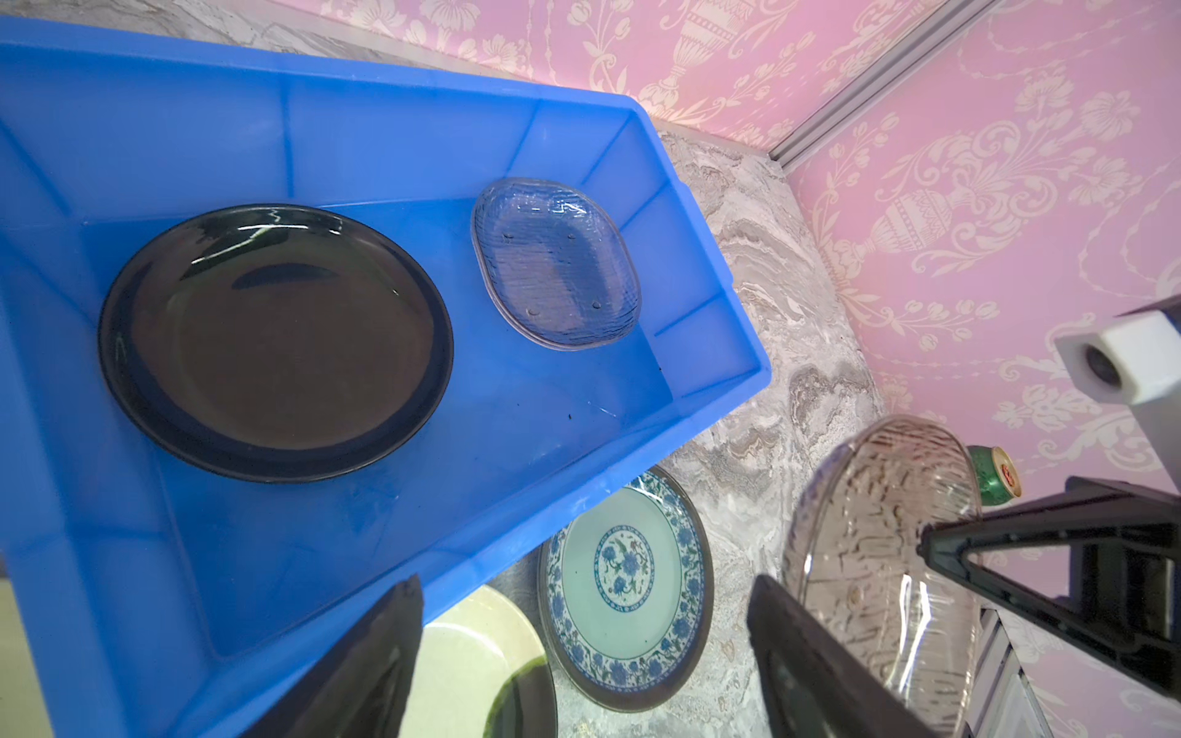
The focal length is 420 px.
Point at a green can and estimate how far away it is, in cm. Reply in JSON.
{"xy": [998, 480], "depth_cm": 45.1}
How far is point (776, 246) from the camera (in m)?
0.600
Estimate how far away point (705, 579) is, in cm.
32.5
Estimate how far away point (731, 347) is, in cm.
32.9
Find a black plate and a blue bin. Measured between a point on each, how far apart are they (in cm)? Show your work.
Black plate: pixel (277, 349), depth ≈ 21.7 cm
Blue bin: pixel (190, 580), depth ≈ 18.5 cm
Gap across the image ≈ 9.9 cm
Depth gap = 21.7 - 18.5 = 3.2 cm
Total distance = √(gap across the image² + depth gap²) = √(9.9² + 3.2²) = 10.4 cm
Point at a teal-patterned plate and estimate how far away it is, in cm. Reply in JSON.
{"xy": [625, 593], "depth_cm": 29.9}
